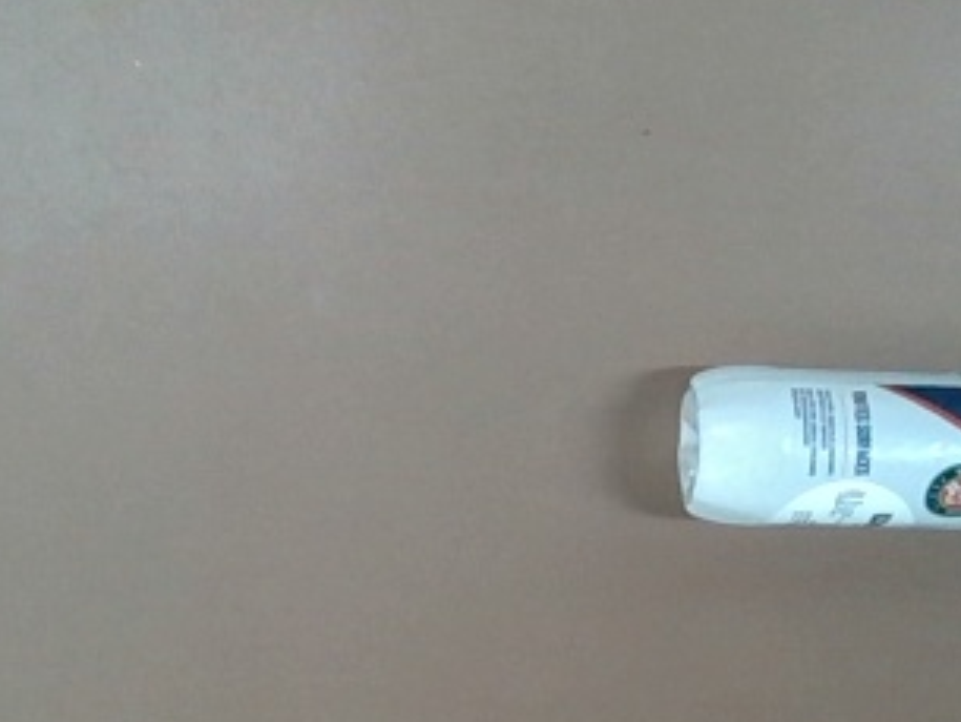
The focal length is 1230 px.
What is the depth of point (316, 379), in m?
0.610
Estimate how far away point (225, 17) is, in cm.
57.5
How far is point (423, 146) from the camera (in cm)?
58.7
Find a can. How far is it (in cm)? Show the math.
Pixel: (779, 446)
Edge pixels: (923, 523), (927, 372)
Span in pixels = √((927 − 923)² + (523 − 372)²) = 151 px
Actual span ≈ 6.9 cm
Depth = focal length × actual span / span in pixels = 1230 × 6.9 / 151 = 56.2 cm
